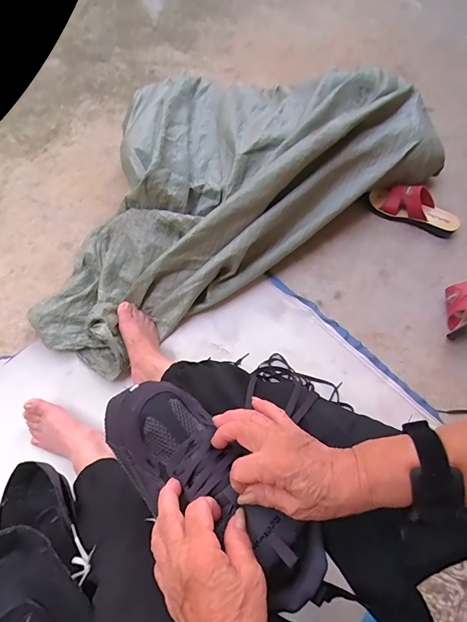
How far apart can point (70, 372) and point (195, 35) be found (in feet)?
4.531

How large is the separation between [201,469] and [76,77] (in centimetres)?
137.3

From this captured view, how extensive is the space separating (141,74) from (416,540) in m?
1.559

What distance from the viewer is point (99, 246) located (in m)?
0.822

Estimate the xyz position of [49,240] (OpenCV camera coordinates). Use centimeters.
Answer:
(-46.0, -17.7, 93.9)

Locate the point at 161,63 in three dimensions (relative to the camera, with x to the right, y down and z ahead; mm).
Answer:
(-251, -860, 1306)

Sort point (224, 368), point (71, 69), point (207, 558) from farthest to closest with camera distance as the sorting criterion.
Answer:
point (71, 69)
point (224, 368)
point (207, 558)

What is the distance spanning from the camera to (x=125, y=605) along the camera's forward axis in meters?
0.319

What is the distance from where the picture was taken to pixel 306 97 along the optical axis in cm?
101.0

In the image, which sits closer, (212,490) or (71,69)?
(212,490)

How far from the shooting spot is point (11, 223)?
0.954 meters

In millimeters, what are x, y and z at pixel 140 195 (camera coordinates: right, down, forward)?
(-197, -245, 795)

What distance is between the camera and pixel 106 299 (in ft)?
2.634

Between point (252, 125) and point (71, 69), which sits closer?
point (252, 125)

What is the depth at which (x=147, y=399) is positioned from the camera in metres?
0.373

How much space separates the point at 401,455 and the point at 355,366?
52.9cm

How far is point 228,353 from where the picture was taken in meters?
0.808

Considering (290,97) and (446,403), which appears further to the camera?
(290,97)

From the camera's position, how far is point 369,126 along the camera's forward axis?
92.6cm

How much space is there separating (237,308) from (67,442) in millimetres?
430

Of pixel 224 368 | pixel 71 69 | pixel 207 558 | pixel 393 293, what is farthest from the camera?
pixel 71 69

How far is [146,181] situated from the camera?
76.3cm

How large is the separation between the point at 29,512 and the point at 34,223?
0.700 m
